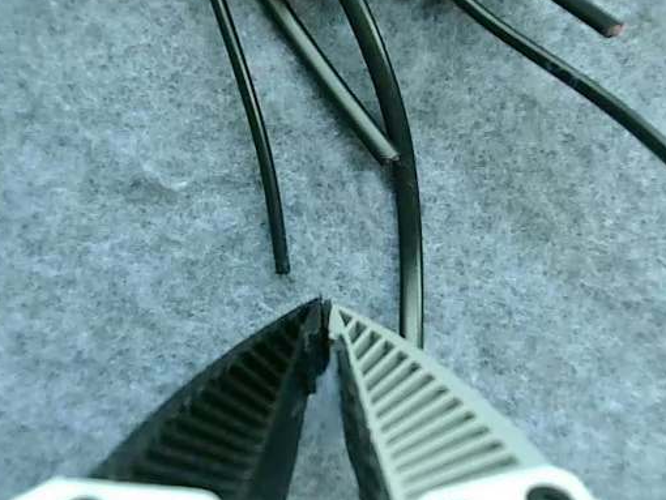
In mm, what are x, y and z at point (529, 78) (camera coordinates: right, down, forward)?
(44, -39, 131)

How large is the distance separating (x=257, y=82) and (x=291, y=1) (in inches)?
0.82

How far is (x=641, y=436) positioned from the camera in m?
0.13

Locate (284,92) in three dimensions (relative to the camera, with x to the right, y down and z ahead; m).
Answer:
(-0.011, -0.036, 0.132)

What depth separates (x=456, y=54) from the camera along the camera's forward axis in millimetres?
131

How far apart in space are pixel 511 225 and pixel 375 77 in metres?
0.04

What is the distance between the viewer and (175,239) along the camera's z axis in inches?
5.18

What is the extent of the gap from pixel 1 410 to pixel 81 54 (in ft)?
0.26

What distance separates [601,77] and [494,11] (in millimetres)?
29

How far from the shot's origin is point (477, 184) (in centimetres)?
13.1

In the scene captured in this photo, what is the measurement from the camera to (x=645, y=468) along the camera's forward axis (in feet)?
0.42

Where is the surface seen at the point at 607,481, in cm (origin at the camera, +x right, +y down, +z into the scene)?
(6.0, 5.1, 12.8)

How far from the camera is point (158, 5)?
13.3cm

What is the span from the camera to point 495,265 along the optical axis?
0.13 meters

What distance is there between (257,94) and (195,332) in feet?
0.18

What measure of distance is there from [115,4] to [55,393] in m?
0.09

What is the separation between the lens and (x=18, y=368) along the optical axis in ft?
0.43

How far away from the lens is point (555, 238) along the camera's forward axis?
13.0cm
